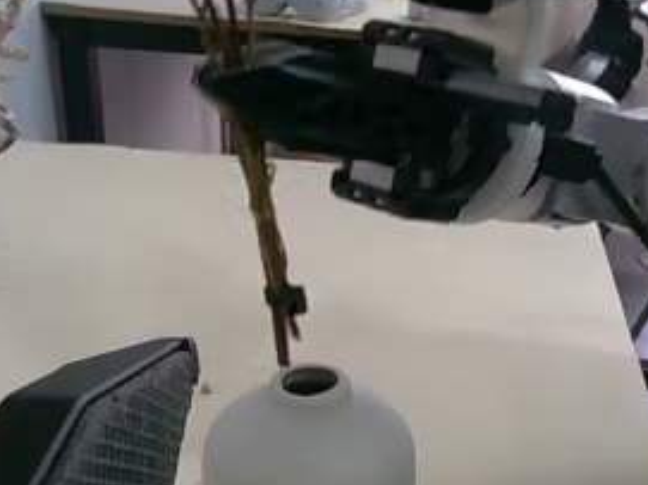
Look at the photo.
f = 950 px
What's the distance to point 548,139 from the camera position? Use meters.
Around 0.360 m

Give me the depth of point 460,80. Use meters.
Around 0.322 m

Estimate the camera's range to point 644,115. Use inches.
Around 14.6 in

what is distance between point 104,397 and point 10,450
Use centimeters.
Around 1.0 cm

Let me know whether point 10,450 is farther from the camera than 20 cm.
No

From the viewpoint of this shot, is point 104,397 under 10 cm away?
Yes

